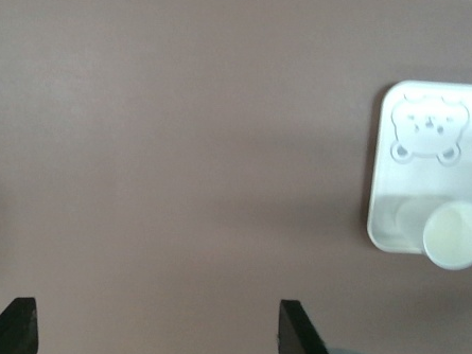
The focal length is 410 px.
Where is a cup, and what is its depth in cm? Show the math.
Location: (456, 234)
Endpoints: (423, 252), (466, 201)
Size in the image = √((466 − 423)² + (252 − 201)²) = 67 px
True size ≈ 7.5 cm
Distance = focal length × true size ÷ size in the image = 410 × 7.5 ÷ 67 = 45.9 cm
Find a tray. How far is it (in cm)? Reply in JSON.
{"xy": [415, 178], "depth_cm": 53.9}
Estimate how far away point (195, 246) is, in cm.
55.0
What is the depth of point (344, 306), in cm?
56.3
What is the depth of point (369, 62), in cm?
52.2
